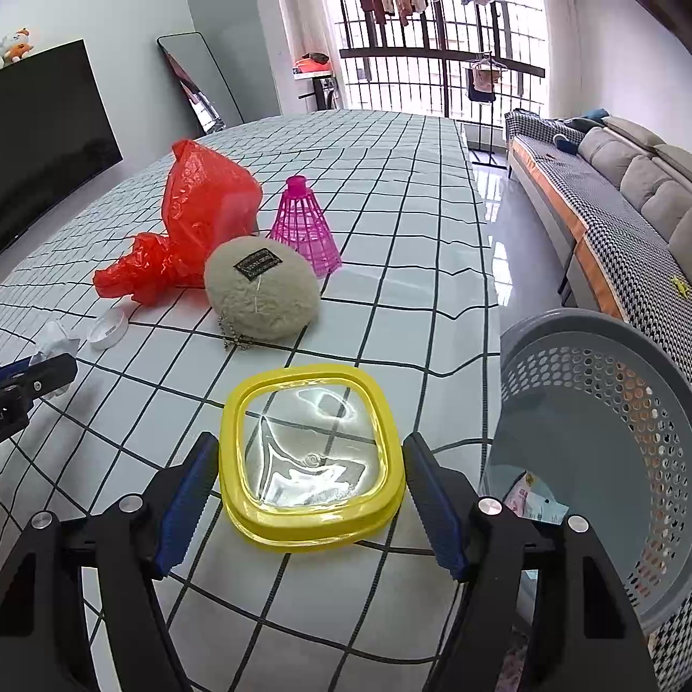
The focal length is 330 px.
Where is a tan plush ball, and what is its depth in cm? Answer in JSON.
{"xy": [262, 287], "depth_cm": 17.5}
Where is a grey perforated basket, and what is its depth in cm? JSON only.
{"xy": [573, 373], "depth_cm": 24.7}
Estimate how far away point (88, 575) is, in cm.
11.7
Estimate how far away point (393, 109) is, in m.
2.82
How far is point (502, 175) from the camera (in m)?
2.18
